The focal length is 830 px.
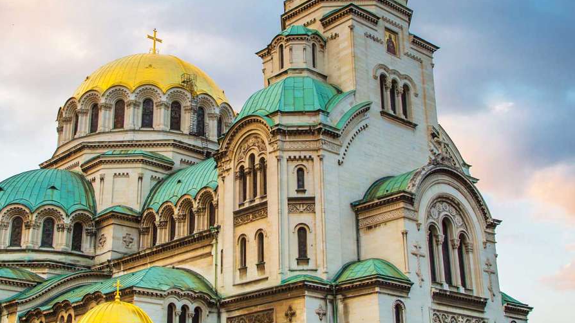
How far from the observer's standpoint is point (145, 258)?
45.1 metres

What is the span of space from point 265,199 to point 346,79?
776cm

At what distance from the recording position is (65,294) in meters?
42.9

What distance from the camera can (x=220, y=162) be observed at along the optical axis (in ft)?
132

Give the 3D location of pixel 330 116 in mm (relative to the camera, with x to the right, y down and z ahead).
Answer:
(1962, -2053, 38121)

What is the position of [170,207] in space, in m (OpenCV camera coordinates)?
(-6.38, 2.51, 45.38)

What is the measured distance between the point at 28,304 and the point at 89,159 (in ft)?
37.0

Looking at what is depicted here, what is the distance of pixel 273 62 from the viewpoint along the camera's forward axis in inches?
1680

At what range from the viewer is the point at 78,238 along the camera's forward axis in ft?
162

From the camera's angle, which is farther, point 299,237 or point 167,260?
point 167,260

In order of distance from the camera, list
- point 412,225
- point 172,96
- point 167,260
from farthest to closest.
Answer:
1. point 172,96
2. point 167,260
3. point 412,225

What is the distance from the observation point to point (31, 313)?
4324 centimetres

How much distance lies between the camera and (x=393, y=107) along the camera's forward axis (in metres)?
41.9

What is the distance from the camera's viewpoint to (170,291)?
36.4 meters

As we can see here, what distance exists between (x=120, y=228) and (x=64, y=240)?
3671mm

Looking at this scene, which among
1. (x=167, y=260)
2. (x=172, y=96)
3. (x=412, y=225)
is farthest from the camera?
(x=172, y=96)

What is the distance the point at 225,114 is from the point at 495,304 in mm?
23822

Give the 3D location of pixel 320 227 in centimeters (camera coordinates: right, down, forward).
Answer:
(142, 282, 3589)

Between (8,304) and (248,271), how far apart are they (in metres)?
15.5

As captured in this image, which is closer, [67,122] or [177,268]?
[177,268]

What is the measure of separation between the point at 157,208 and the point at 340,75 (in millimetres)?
13164

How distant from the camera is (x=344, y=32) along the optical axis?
41.6 m

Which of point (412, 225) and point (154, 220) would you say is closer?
point (412, 225)
